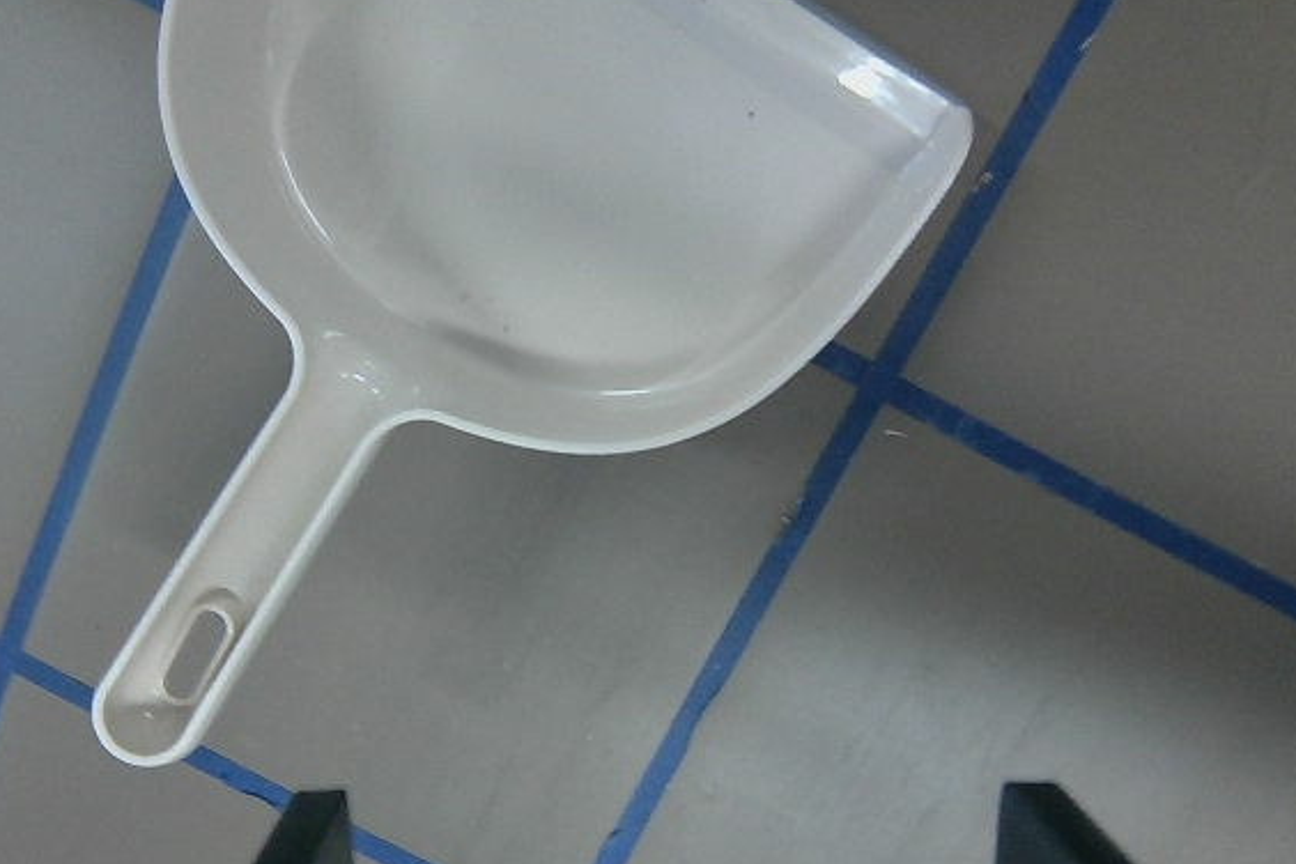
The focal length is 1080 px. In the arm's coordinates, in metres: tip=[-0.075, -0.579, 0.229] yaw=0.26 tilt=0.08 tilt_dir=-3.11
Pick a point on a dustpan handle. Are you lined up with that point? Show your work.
Dustpan handle: at (155, 704)
Going straight down, the gripper lands at: (690, 529)
Offset right in the picture ≈ -0.151 m
Offset up in the picture ≈ -0.035 m
Picture right, in the arm's axes = (cos(yaw), sin(yaw)) = (cos(0.26), sin(0.26)) = (0.966, 0.257)
Picture up, in the arm's axes = (-sin(yaw), cos(yaw)) = (-0.257, 0.966)
Move = offset right · picture right + offset up · picture up = -0.151 · (0.966, 0.257) + (-0.035) · (-0.257, 0.966) = (-0.137, -0.073) m
Goal = tip + move = (-0.075, -0.579) + (-0.137, -0.073) = (-0.212, -0.652) m
Length of the move = √((-0.137)² + (-0.073)²) = 0.155 m
Lined up (within 0.02 m)? 0.155 ≥ 0.02, so no
